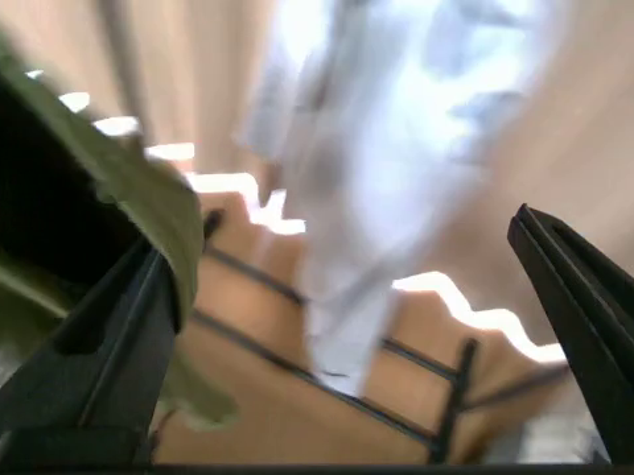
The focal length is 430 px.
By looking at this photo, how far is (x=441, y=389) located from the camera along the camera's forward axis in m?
1.00

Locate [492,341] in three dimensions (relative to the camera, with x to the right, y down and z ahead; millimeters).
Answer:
(439, 260, 1065)

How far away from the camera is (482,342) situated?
106.1 cm

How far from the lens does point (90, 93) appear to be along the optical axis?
1050 millimetres

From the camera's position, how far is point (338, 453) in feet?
3.03

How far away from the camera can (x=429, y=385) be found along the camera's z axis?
1.00 meters

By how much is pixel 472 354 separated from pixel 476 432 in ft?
0.58

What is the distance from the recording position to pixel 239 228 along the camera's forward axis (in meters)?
1.13

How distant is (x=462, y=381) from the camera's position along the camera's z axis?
1.00 meters

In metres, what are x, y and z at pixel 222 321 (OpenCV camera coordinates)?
(-0.222, 0.200, 1.029)

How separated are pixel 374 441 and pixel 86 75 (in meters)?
1.05

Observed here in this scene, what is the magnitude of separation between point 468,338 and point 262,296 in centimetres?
52.0

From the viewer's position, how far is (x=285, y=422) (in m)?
0.94

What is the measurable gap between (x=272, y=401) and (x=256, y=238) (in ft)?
1.33

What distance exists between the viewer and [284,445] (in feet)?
3.02

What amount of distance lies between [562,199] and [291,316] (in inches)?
25.02

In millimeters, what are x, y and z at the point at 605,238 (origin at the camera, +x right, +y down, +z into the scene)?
(538, 1, 786)

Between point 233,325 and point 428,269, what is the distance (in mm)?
518
